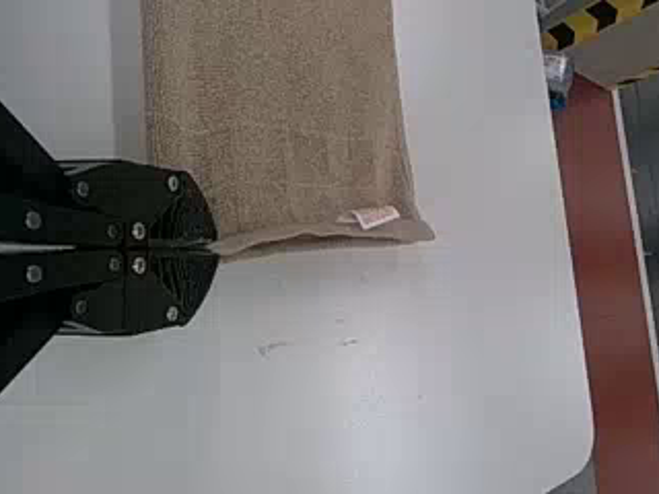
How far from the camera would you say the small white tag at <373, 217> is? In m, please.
0.259 m
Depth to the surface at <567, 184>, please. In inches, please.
82.1 in
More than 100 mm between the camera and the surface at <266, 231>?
yep
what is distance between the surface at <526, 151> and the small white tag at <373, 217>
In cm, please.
21.8 cm
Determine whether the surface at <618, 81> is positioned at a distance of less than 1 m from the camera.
nope
